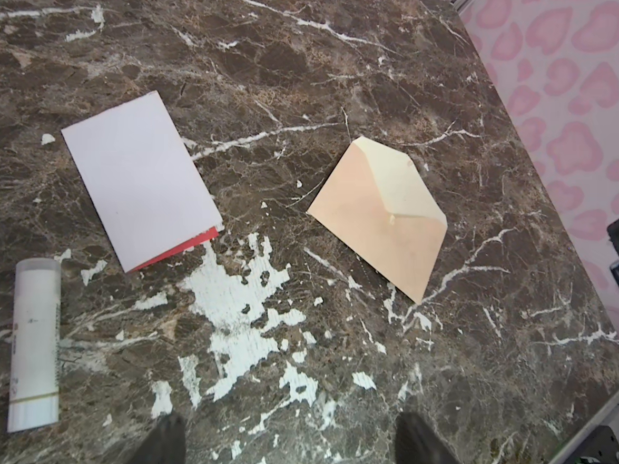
To have a horizontal scan of the image reach the white glue stick located at [35, 344] only after the letter located at [143, 182], should it begin at the left or right edge? Format: JSON -> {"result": "right"}
Which way must the camera pan, left or right, for the letter located at [143, 182] to arrive at the middle of the frame? Format: JSON -> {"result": "left"}
If you ran a tape measure from the lens to each object, which of the white glue stick located at [35, 344] or the peach-tan envelope located at [382, 213] would give the larger reading? Format: JSON -> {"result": "the peach-tan envelope"}
If a robot cleared objects in order of distance from the camera, nearest first, would the peach-tan envelope located at [382, 213] be cleared before the white glue stick located at [35, 344]? Format: JSON -> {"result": "no"}
If the peach-tan envelope located at [382, 213] were slid straight toward the white glue stick located at [35, 344], would it move left or right across the image? Format: JSON -> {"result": "left"}
